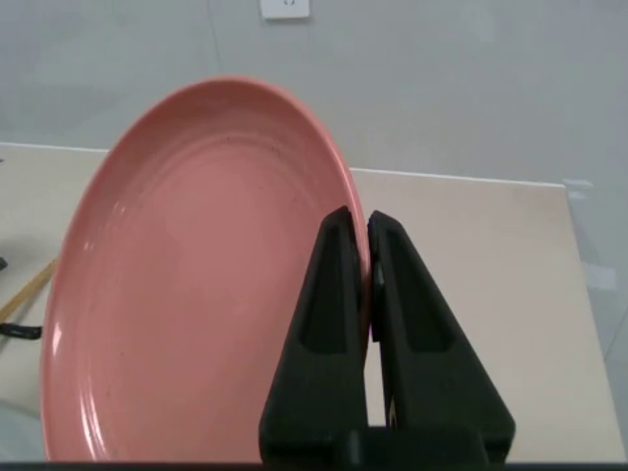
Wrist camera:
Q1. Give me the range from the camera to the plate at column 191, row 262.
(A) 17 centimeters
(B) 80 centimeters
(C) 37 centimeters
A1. (A)

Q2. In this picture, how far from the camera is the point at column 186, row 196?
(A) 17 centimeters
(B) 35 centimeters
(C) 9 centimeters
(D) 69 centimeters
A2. (A)

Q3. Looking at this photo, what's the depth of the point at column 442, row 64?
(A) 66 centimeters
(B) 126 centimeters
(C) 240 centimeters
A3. (A)

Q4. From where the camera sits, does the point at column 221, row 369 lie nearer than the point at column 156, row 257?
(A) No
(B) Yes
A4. (B)

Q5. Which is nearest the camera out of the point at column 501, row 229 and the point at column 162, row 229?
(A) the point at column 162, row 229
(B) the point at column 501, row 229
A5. (A)

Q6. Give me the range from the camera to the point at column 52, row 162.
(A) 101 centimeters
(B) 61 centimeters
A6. (A)

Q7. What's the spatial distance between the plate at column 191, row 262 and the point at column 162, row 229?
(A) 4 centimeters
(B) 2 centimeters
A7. (B)

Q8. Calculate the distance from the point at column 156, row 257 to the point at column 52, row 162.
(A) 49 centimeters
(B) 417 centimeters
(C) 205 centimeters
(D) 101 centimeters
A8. (D)

